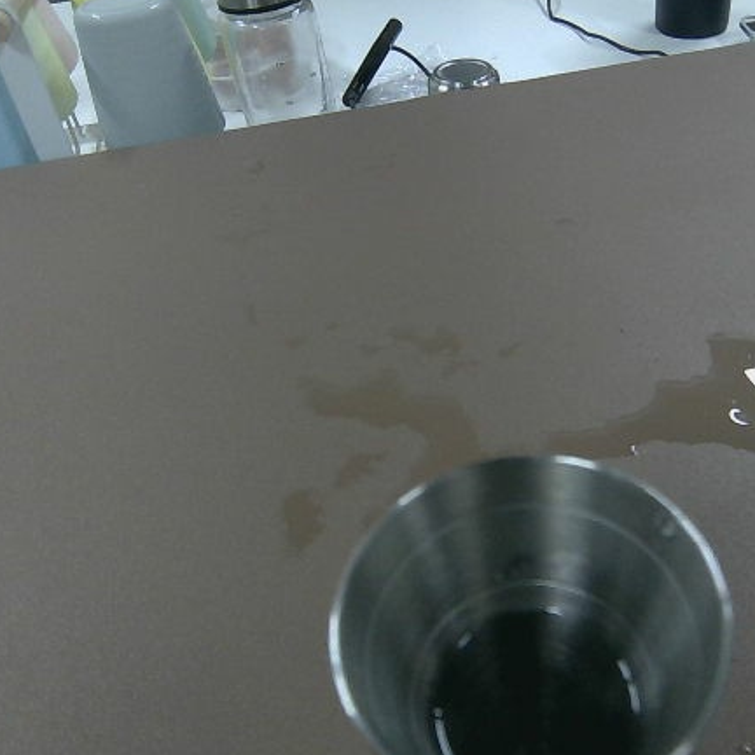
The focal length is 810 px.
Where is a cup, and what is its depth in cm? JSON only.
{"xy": [533, 616], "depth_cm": 13.0}
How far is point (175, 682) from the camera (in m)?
0.217
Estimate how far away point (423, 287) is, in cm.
34.0
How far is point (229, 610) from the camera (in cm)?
23.2
